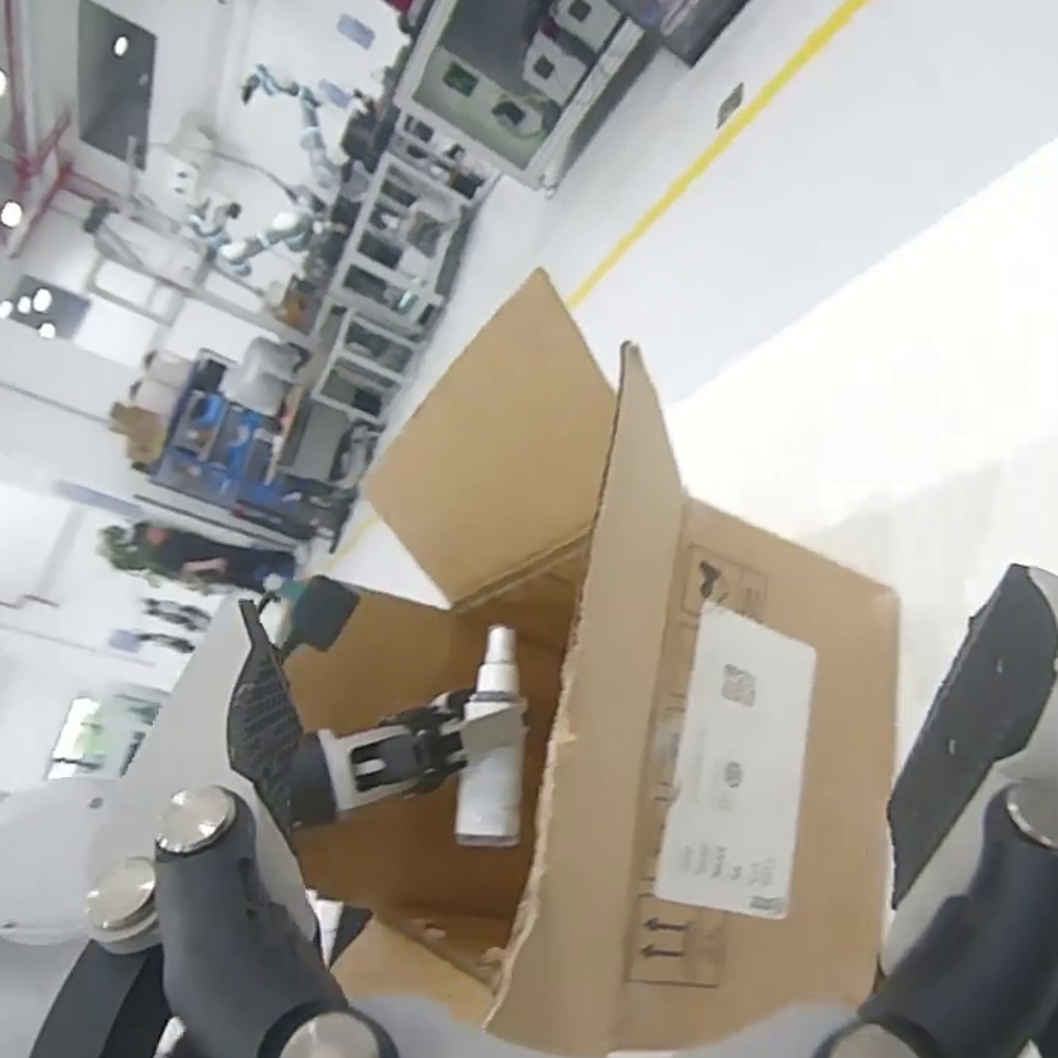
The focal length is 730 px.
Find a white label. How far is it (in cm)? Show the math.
Pixel: (745, 730)
Edges: (718, 909), (767, 627)
Apparent size = sqrt((767 - 718)^2 + (909 - 627)^2) = 286 px
Actual size ≈ 12.0 cm
Depth = focal length * actual size / apparent size = 730 * 12.0 / 286 = 30.6 cm
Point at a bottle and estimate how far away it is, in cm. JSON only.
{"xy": [495, 780], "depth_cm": 45.1}
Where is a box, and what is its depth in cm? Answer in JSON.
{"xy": [535, 495], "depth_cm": 43.6}
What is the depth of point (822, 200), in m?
1.703
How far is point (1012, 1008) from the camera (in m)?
0.063
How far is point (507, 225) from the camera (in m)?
4.241
